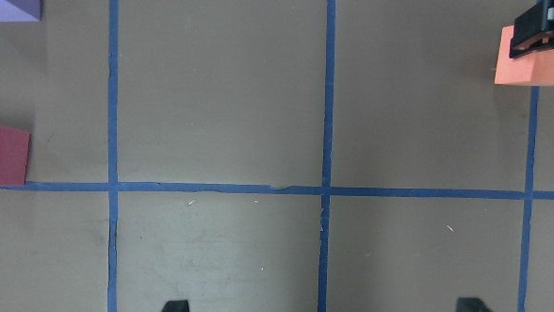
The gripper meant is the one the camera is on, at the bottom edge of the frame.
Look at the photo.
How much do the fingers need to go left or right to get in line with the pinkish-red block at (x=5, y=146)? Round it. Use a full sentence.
To line the gripper up with the pinkish-red block at (x=5, y=146), it needs to move 31 cm to the left.
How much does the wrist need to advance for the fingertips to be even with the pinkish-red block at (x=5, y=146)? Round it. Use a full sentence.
Looking down the gripper's axis, the fingertips are behind the pinkish-red block at (x=5, y=146) by 29 cm.
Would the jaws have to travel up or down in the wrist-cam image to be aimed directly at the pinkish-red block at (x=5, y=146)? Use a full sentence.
In the camera picture, the vertical way to aim at the pinkish-red block at (x=5, y=146) is up.
